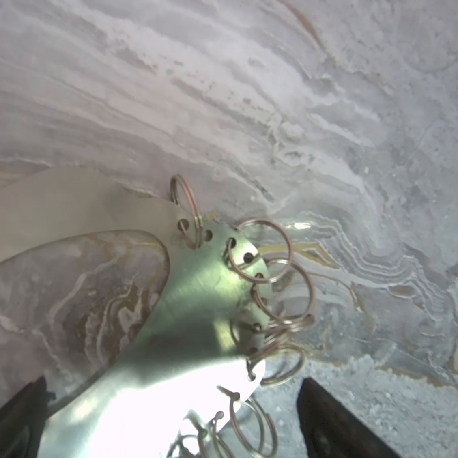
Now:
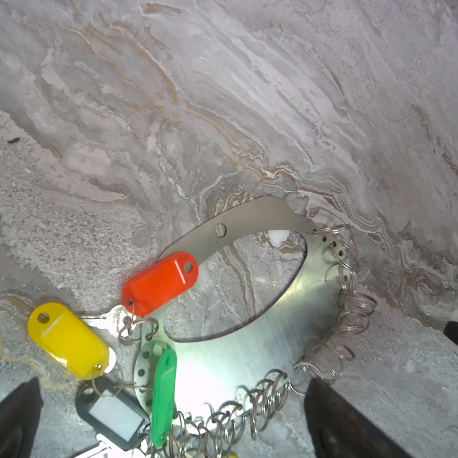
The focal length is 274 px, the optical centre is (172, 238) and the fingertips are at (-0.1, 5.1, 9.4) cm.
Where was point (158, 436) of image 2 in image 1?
out of view
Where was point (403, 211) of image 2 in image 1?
[456, 231]
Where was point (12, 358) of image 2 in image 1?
out of view
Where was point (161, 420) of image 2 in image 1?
out of view
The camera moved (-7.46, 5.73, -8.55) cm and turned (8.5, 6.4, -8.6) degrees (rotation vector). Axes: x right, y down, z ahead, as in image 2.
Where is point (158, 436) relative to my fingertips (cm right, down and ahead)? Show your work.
Match in image 1: out of view, so can't triangulate
Depth ≈ 15.2 cm
Right of the camera ≈ -0.8 cm
Down from the camera ≈ 10.3 cm
Offset = (right, down, depth) − fingertips = (-0.8, 10.3, 15.2) − (-0.1, 5.1, 9.4) = (-0.7, 5.2, 5.8) cm
Would the fingertips close on that exact spot? no
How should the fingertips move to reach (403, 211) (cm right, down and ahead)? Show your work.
Match in image 1: (456, 231)
Lens distortion: small
Corrected for the turn = (456, 231) rotated by (-8.5, -6.4, 8.6) degrees = (398, 307)
Shift in y = 307 − 211 = 96 px
Pixels from centre = 307 − 238 = 69 px
Depth = (focal length × move down − pixels from centre × move ahead) / shift = (274 × 5.73 − 69 × (-8.55)) / 96 = (1570.02 − (-589.95)) / 96 = 2159.97 / 96 = 22.5 cm
Right of the camera ≈ 19.1 cm
Down from the camera ≈ -2.1 cm
Offset = (right, down, depth) − fingertips = (19.1, -2.1, 22.5) − (-0.1, 5.1, 9.4) = (19.2, -7.2, 13.1) cm
Would the fingertips close on that exact spot? no
